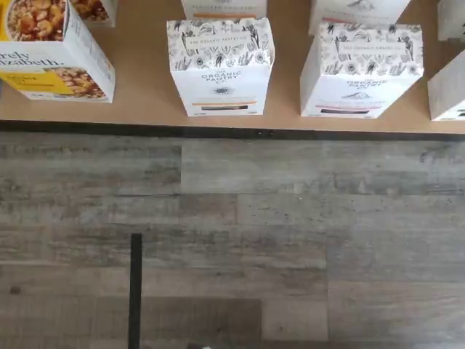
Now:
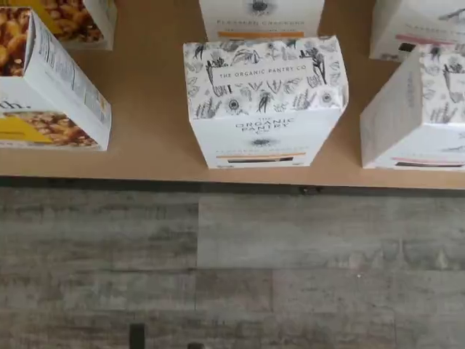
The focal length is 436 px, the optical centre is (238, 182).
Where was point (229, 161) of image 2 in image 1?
[202, 108]
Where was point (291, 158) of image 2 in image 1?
[246, 107]
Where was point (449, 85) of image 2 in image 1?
[338, 49]
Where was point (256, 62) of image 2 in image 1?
[214, 33]
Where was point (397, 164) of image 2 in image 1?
[321, 111]
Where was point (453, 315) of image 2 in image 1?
[368, 226]
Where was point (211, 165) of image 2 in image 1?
[189, 113]
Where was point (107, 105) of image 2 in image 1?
[112, 68]
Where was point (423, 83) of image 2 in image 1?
[322, 49]
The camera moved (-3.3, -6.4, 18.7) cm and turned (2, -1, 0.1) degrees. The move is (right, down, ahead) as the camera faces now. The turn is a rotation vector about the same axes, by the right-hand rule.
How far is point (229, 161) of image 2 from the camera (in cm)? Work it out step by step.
Match in image 1: (202, 108)
Lens distortion: small
Without the rotation = (202, 108) rotated by (-2, 1, -0.1) degrees = (210, 124)
Disparity in y = 124 - 161 = -37 px
Pixels from centre = 124 - 182 = -58 px
Depth = (focal length * move down - pixels from centre * move ahead) / disparity = (436 * (-6.4) - (-58) * 18.7) / (-37) = (-2790.4 - (-1084.6)) / (-37) = -1705.8 / (-37) = 46.1 cm
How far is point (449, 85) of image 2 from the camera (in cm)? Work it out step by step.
Match in image 1: (338, 49)
Lens distortion: small
Without the rotation = (338, 49) rotated by (-2, 1, -0.1) degrees = (345, 65)
Disparity in x = 345 - 449 = -104 px
Pixels from centre = 345 - 238 = 107 px
Depth = (focal length * move right - pixels from centre * move ahead) / disparity = (436 * (-3.3) - 107 * 18.7) / (-104) = (-1438.8 - 2000.9) / (-104) = -3439.7 / (-104) = 33.1 cm
